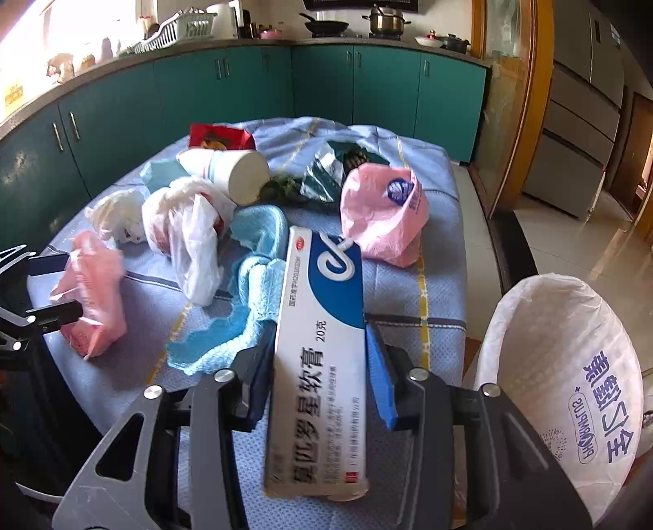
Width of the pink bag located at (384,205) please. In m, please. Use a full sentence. A gripper closing on the pink bag located at (384,205) needs an opening of about 0.061 m.
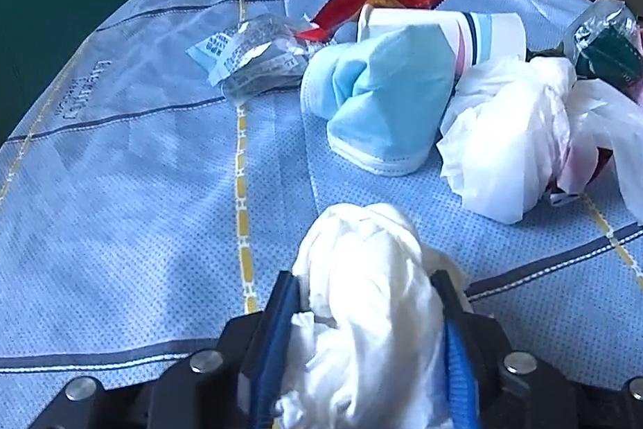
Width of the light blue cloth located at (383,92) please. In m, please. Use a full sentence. A gripper closing on the light blue cloth located at (383,92) needs an opening of about 0.059 m.
